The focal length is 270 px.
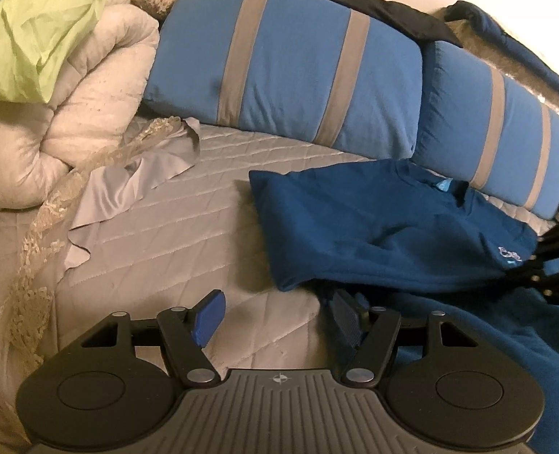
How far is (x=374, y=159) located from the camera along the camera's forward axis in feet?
1.749

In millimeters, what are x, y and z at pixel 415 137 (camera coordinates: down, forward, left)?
(-198, 509, -296)

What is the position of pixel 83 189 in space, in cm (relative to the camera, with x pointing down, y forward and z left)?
(-4.7, 25.9, 23.5)

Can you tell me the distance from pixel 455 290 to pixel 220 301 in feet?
0.708

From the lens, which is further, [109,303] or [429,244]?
[429,244]

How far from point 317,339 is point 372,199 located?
0.740ft

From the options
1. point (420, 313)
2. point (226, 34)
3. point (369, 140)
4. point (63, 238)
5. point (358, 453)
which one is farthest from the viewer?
point (369, 140)

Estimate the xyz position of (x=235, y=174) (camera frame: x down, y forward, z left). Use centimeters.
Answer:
(-7.9, 39.6, 6.6)

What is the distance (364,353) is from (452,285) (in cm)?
20.1

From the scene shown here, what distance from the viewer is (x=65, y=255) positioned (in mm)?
204

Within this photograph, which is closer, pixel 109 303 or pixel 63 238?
pixel 109 303

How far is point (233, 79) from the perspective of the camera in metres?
0.444

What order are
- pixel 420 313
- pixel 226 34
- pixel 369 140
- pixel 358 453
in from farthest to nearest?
pixel 369 140
pixel 226 34
pixel 420 313
pixel 358 453

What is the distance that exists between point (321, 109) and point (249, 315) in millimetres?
415

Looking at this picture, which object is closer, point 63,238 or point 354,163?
point 63,238

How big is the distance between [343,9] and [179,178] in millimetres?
473

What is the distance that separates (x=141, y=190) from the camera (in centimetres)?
30.4

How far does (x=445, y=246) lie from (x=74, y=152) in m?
0.506

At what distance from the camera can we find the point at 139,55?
36.0 centimetres

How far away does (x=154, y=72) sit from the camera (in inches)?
16.20

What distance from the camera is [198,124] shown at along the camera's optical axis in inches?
18.21

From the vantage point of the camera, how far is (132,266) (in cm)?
22.6

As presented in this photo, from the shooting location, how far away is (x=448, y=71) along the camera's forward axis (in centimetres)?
43.9
